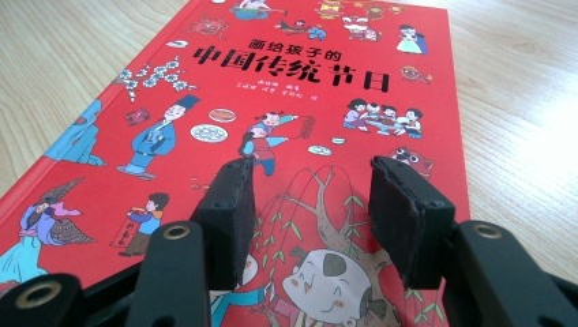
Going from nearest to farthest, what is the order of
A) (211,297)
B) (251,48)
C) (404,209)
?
(404,209)
(211,297)
(251,48)

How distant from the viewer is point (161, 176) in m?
0.12

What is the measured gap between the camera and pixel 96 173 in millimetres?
121

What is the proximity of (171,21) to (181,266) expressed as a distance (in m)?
0.19

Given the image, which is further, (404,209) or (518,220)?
(518,220)

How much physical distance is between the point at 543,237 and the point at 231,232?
123 millimetres

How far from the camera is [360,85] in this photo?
0.501ft

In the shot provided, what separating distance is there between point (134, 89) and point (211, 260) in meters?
0.12

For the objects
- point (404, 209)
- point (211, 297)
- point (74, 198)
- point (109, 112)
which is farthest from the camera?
point (109, 112)

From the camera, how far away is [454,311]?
65 millimetres

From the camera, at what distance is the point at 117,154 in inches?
5.01

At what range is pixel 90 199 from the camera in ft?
0.37

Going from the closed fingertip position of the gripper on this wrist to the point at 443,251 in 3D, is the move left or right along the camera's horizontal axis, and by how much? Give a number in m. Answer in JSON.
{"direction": "right", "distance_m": 0.027}

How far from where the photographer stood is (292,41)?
6.94 inches

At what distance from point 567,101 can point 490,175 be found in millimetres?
77

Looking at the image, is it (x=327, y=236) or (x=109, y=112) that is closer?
(x=327, y=236)

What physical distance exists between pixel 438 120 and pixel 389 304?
88 mm

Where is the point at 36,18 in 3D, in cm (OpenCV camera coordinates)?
(-18.6, -10.7, 21.7)

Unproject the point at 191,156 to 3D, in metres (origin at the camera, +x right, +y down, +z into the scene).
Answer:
(-0.041, -0.003, 0.126)

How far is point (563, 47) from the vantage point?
0.19 metres

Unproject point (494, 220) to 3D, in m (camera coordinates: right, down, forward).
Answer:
(0.084, 0.023, 0.120)

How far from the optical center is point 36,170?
0.403 feet

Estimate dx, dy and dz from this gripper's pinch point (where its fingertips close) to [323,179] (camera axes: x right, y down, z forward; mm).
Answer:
(5, 0, 7)

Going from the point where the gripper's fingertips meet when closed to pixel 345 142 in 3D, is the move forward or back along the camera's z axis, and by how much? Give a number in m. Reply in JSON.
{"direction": "forward", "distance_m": 0.018}

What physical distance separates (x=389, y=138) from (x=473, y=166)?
0.04 meters

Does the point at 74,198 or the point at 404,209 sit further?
the point at 74,198

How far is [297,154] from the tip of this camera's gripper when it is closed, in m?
0.02
